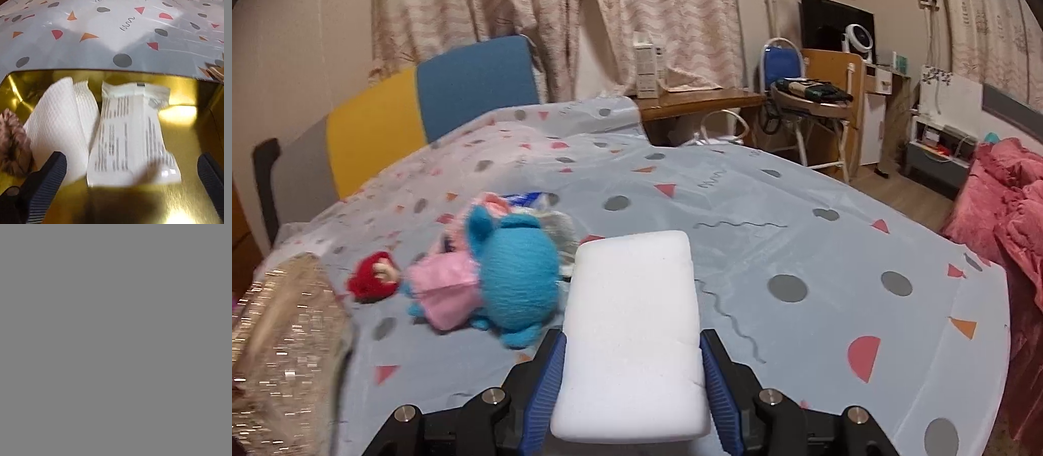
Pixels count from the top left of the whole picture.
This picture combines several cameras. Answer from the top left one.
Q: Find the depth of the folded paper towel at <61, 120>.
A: 6.9 in
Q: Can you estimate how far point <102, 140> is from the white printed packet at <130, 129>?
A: 1.2 in
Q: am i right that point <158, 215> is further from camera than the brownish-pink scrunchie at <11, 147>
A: no
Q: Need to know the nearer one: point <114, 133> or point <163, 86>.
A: point <114, 133>
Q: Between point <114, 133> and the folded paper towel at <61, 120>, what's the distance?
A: 2.1 in
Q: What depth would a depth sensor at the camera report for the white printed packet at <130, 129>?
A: 6.9 in
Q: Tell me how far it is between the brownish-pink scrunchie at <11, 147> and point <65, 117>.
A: 3.2 in
